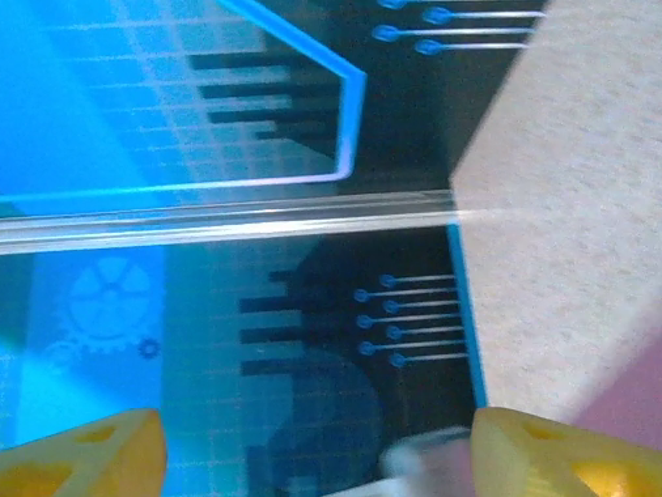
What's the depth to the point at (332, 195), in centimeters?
72.4 centimeters

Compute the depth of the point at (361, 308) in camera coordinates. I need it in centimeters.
71.8 centimeters

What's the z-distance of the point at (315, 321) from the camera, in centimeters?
70.9 centimeters

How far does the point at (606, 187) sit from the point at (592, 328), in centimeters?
10.3 centimeters

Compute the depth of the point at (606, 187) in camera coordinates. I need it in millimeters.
347 millimeters

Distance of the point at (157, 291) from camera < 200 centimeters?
yes

